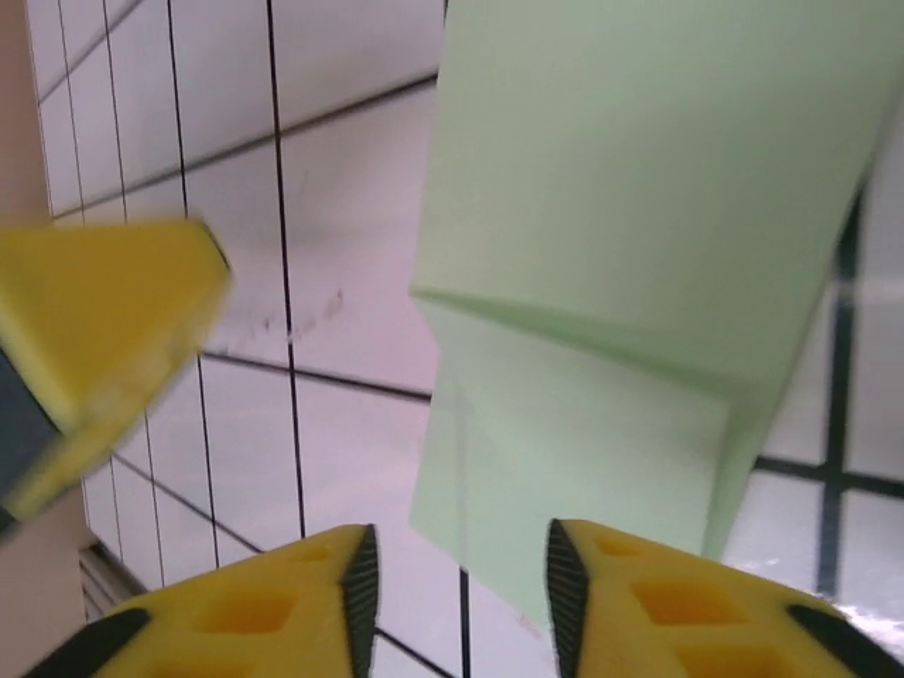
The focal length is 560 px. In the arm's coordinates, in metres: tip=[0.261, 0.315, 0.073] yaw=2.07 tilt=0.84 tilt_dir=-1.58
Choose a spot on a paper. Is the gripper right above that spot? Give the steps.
Paper: at (647, 170)
Where the gripper would land: (638, 464)
Gap right in the picture ≈ 0.003 m
Gap up in the picture ≈ 0.070 m
Picture right, in the arm's axes = (cos(yaw), sin(yaw)) = (cos(2.07), sin(2.07)) = (-0.479, 0.878)
Picture up, in the arm's axes = (-sin(yaw), cos(yaw)) = (-0.878, -0.479)
Move = gap right · picture right + gap up · picture up = 0.003 · (-0.479, 0.878) + 0.070 · (-0.878, -0.479) = (-0.063, -0.031) m
Goal = tip + move = (0.261, 0.315) + (-0.063, -0.031) = (0.198, 0.284) m
Distance to move = √((-0.063)² + (-0.031)²) = 0.070 m
Lined up (within 0.02 m)? 0.070 ≥ 0.02, so no
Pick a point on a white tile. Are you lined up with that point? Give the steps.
White tile: at (356, 168)
Where the gripper would land: (638, 464)
Gap right in the picture ≈ -0.104 m
Gap up in the picture ≈ 0.089 m
Picture right, in the arm's axes = (cos(yaw), sin(yaw)) = (cos(2.07), sin(2.07)) = (-0.479, 0.878)
Picture up, in the arm's axes = (-sin(yaw), cos(yaw)) = (-0.878, -0.479)
Move = gap right · picture right + gap up · picture up = -0.104 · (-0.479, 0.878) + 0.089 · (-0.878, -0.479) = (-0.028, -0.134) m
Goal = tip + move = (0.261, 0.315) + (-0.028, -0.134) = (0.233, 0.181) m
Distance to move = √((-0.028)² + (-0.134)²) = 0.137 m
Lined up (within 0.02 m)? 0.137 ≥ 0.02, so no
